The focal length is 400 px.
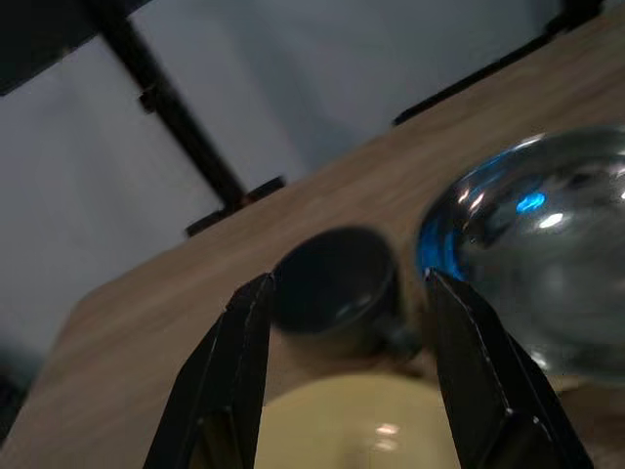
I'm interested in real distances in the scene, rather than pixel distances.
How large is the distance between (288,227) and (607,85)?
0.364 meters

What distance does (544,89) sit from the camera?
44.5cm

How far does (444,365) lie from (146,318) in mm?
437

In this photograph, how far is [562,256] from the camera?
0.227 m

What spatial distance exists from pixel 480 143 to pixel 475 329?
1.272 ft

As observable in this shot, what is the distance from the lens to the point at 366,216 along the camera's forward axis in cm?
41.2

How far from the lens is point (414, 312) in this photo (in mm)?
287

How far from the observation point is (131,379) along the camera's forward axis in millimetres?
376

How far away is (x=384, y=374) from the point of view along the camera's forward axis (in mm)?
247

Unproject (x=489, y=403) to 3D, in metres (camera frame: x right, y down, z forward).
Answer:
(0.031, 0.030, 0.068)

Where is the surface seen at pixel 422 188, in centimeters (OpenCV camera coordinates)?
(11.1, -4.6, 40.6)

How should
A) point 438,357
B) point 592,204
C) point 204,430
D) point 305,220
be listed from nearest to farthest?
point 204,430 < point 438,357 < point 592,204 < point 305,220

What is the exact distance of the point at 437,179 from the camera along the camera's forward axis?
1.326 ft

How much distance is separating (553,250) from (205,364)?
0.742ft

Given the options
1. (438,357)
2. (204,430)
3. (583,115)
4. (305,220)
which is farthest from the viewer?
(305,220)

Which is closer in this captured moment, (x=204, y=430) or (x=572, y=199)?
(x=204, y=430)

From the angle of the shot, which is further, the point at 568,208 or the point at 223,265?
the point at 223,265

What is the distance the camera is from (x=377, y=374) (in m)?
0.234

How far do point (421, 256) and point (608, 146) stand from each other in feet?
0.399

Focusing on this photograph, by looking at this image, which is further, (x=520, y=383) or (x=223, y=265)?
(x=223, y=265)

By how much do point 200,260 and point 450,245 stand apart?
14.19 inches

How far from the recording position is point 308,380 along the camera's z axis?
0.894 ft

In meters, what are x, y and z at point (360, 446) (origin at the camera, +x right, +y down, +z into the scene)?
(0.025, 0.117, 0.215)
